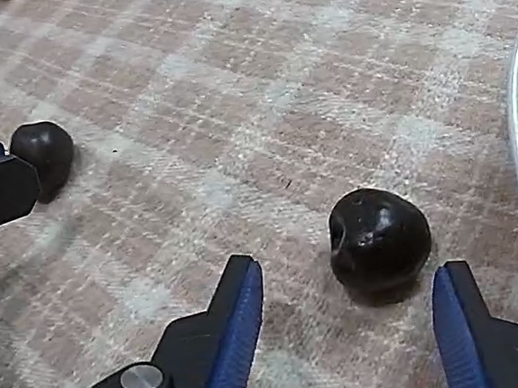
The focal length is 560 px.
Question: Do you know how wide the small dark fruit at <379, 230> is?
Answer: 0.9 in.

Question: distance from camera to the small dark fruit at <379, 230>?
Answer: 4.9 in.

